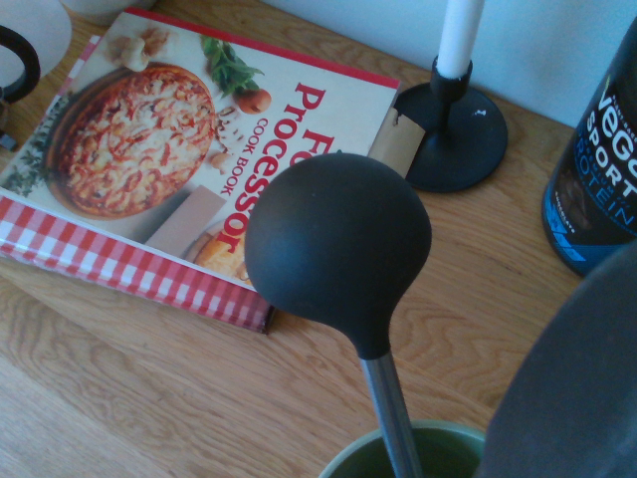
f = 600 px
<question>i need the depth for the spot at pixel (265, 55)
I need it in centimeters. A rough figure will do. Leave out the unit.</question>
<answer>55</answer>
<question>Roughly how far is the spot at pixel (28, 305) from the spot at pixel (405, 39) in the actual scene? I need it in centimeters. A rough figure will do. Leave out the unit.</question>
<answer>39</answer>
<question>Give me the range from the camera to the spot at pixel (98, 264). I need it in centimeters. A rough figure will do. Leave out the unit.</question>
<answer>48</answer>
<question>Ranking the spot at pixel (320, 286) and the spot at pixel (405, 39) by distance from the camera, which comes out farther?</question>
<answer>spot at pixel (405, 39)</answer>
<question>how far away is the spot at pixel (79, 211) from the camera in this shot
I need it in centimeters. A rough figure will do. Leave out the unit.</question>
<answer>50</answer>
<question>distance from camera to the spot at pixel (28, 305)? I need it in centimeters. A rough figure will do. Leave out the unit.</question>
<answer>50</answer>
